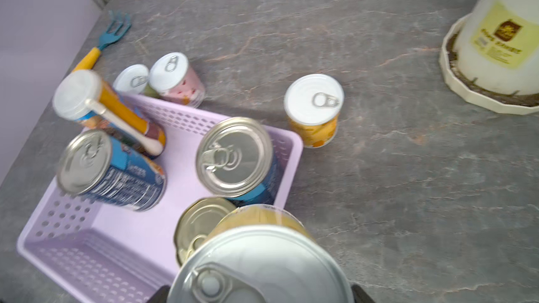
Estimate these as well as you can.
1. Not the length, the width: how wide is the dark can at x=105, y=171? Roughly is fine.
The dark can at x=105, y=171 is approximately 8 centimeters in width.
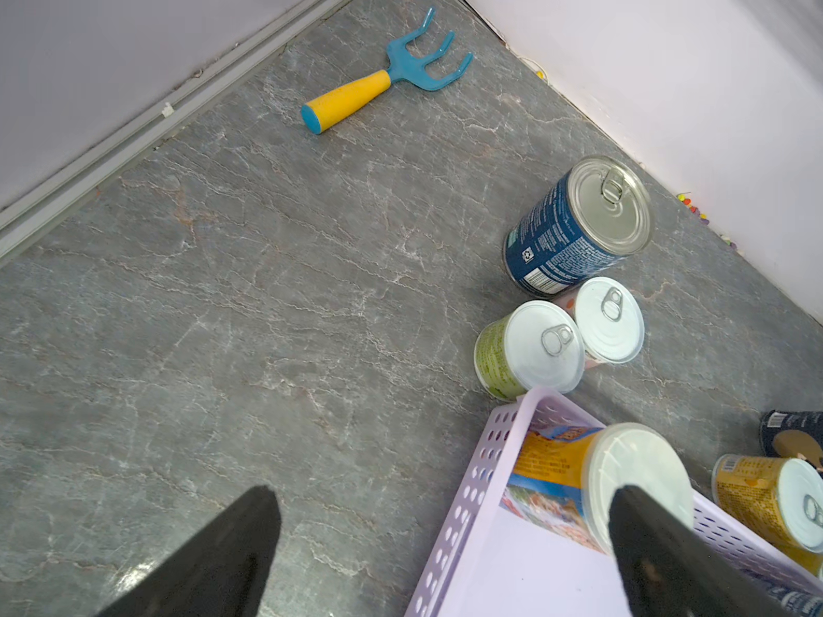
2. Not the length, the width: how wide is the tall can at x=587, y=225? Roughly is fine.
The tall can at x=587, y=225 is approximately 8 centimeters in width.
